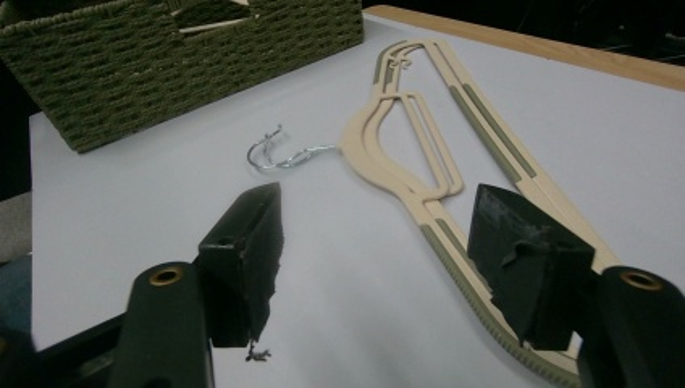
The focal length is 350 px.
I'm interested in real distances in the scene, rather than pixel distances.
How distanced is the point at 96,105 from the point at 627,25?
6.845 feet

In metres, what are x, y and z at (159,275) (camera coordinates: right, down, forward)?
(-0.036, 0.016, 0.069)

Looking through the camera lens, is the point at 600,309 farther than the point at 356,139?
No

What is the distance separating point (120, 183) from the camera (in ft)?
1.032

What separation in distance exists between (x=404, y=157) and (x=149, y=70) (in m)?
0.274

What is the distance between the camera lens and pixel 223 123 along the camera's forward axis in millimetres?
367

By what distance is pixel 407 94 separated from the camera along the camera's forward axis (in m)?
0.356

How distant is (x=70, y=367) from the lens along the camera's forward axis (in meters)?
0.061

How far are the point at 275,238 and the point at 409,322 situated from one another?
0.393ft

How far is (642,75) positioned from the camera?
1.171ft

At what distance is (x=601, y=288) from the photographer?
2.48 inches

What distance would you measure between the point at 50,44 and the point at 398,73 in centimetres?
32.9

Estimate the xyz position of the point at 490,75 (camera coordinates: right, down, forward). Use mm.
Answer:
(155, -124, 366)

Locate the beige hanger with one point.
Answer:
[404,152]

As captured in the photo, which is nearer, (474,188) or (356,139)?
(474,188)

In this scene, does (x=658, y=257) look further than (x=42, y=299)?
No

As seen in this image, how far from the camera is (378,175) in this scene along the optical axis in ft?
0.888

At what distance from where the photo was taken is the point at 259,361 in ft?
0.593
